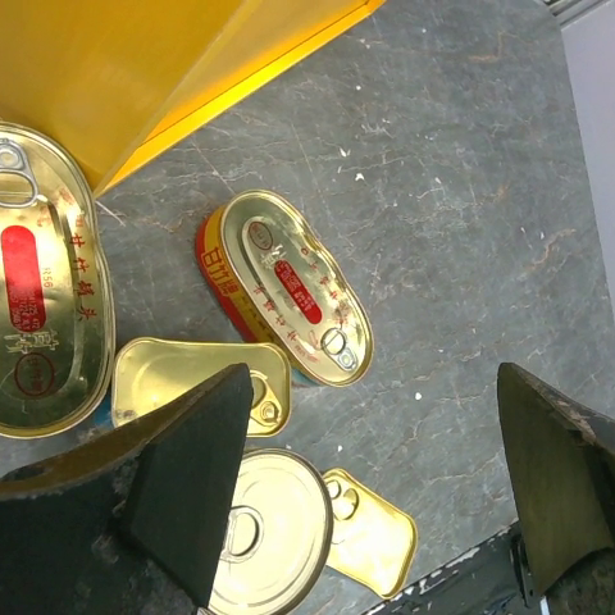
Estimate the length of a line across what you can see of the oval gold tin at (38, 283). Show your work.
Real size ≈ 14.3 cm
Endpoints: (38, 135), (38, 436)
Size in the image = 436 - 135 = 301 px
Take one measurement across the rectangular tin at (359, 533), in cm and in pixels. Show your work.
Real size ≈ 5.4 cm
Endpoints: (335, 569), (384, 500)
Size in the image = √((384 - 335)² + (569 - 500)²) = 85 px
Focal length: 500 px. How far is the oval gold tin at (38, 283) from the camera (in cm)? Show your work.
Distance from the camera = focal length · real size / size in the image = 500 · 14.3 / 301 = 23.8 cm
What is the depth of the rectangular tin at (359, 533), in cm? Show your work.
Distance from the camera = focal length · real size / size in the image = 500 · 5.4 / 85 = 31.8 cm
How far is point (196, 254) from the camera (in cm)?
32.8
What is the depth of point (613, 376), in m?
0.739
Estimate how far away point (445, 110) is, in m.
0.555
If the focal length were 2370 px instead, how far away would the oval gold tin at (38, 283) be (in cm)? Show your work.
Distance from the camera = focal length · real size / size in the image = 2370 · 14.3 / 301 = 112.6 cm
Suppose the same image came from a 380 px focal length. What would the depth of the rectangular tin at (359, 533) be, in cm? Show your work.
Distance from the camera = focal length · real size / size in the image = 380 · 5.4 / 85 = 24.1 cm
